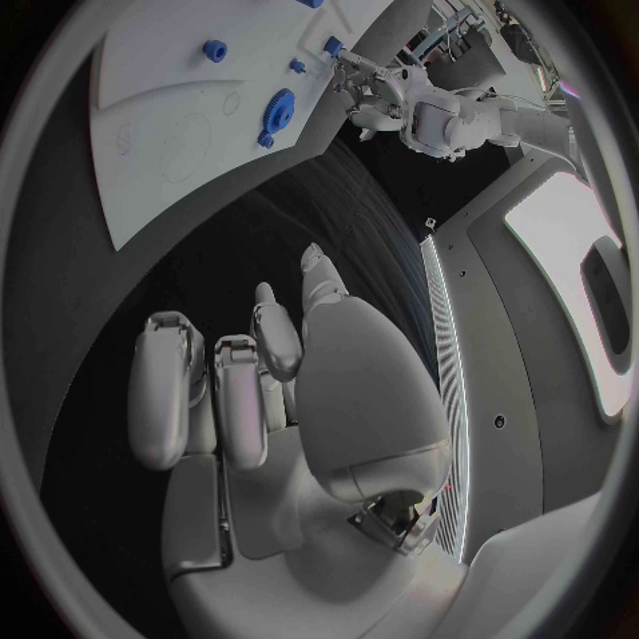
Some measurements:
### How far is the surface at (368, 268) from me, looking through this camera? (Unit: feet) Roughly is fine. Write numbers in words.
Three feet.

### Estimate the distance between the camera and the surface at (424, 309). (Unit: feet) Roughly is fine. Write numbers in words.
Six feet.

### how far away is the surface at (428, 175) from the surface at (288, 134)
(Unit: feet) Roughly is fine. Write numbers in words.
Ten feet.

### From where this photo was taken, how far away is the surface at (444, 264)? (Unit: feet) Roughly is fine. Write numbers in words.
Seven feet.

